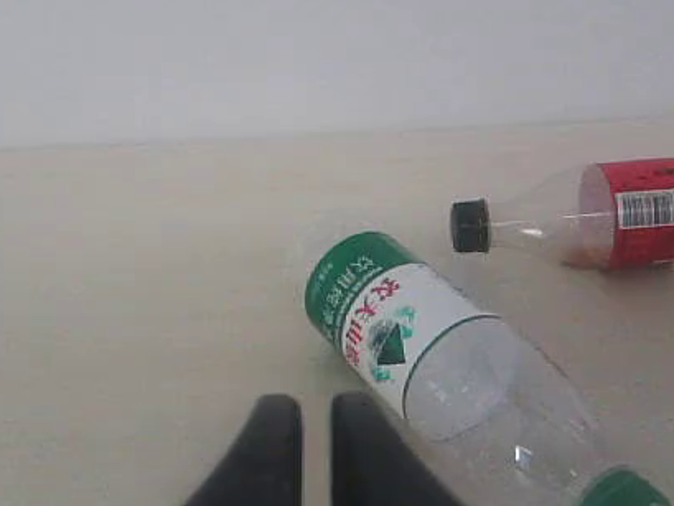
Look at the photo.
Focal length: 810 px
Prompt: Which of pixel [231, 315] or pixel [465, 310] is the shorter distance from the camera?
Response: Pixel [465, 310] is closest.

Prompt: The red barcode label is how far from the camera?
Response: 45.7 centimetres from the camera.

